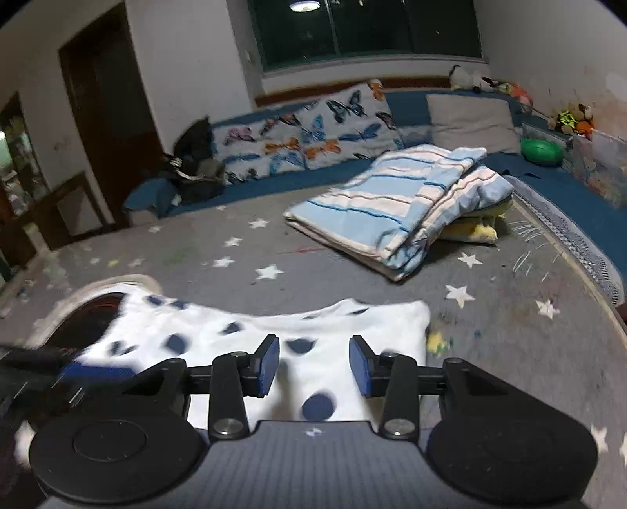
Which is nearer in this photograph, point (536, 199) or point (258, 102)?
point (536, 199)

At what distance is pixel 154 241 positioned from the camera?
1.438 ft

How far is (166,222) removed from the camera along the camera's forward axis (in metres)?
0.490

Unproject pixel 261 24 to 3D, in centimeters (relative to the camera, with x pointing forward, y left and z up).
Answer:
(179.1, 42.5, 209.4)

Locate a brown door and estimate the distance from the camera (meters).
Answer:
(105, 102), 1.730 meters

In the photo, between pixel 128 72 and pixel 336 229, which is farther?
pixel 128 72

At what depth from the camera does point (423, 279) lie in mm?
253

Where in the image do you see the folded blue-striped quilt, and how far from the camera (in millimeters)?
(392, 211), 267 millimeters

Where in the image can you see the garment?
(255, 333)

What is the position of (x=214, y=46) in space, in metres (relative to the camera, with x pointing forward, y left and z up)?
(1.433, 0.645, 1.498)

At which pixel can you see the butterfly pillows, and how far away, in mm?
(306, 129), 1572 mm

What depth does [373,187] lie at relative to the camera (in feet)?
1.026

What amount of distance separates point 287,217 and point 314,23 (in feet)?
8.053

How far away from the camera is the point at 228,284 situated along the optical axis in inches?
11.99

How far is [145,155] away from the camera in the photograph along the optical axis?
201.5 centimetres

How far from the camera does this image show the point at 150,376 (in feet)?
0.245

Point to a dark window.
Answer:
(368, 27)

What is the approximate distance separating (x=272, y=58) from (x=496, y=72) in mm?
1938

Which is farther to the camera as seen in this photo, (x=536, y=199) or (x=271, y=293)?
(x=536, y=199)

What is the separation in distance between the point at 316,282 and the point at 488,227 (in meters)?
0.192

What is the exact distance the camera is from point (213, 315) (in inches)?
8.97

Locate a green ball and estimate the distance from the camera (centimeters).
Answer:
(542, 150), 108.6 centimeters

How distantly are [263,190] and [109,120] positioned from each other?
72.01 inches
